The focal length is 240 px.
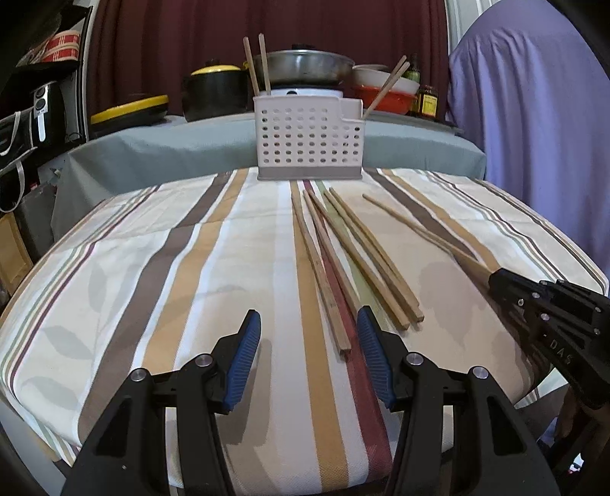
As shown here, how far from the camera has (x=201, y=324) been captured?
13.7cm

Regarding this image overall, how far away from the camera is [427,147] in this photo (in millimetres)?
516

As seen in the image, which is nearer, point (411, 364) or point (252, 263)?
point (411, 364)

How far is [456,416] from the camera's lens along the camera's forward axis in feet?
0.19

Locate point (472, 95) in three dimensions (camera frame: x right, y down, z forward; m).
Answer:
(0.647, -0.635, 0.580)

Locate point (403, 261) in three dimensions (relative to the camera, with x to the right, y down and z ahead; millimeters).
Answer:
(84, 4, 195)

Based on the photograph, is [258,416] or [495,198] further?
[495,198]

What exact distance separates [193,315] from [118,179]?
61.9cm

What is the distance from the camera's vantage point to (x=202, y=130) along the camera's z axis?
47.3 centimetres

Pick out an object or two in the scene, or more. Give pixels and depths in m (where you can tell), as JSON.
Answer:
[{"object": "holder", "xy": [308, 141], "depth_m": 0.347}, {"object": "purple cloth", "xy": [534, 115]}, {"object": "striped tablecloth", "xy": [190, 267], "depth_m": 0.183}]

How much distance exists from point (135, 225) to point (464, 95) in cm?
113.3

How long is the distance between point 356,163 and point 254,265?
286mm

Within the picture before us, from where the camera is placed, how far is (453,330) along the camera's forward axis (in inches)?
5.20

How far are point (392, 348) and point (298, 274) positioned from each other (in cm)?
10.6

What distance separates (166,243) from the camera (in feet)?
0.71

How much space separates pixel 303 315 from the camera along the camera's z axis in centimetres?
14.7

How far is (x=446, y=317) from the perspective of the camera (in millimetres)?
142

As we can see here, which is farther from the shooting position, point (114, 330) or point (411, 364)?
point (114, 330)
